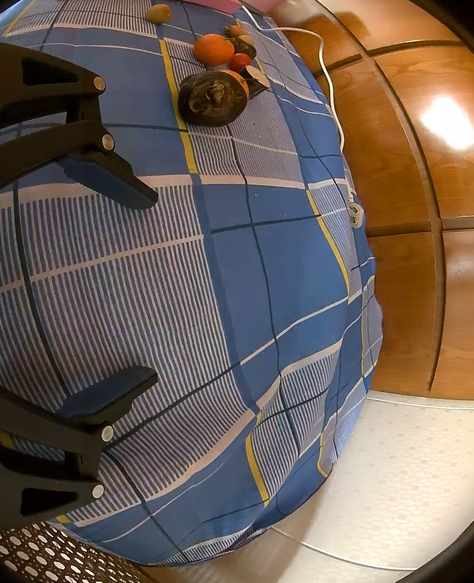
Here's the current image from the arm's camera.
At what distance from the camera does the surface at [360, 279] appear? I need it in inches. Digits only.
13.3
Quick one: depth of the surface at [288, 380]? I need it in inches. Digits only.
7.9
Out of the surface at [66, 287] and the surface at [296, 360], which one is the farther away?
surface at [296, 360]
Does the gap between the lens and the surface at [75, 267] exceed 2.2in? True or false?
true
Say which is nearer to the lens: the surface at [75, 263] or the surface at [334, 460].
surface at [75, 263]
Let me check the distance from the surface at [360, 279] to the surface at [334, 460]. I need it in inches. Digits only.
12.7
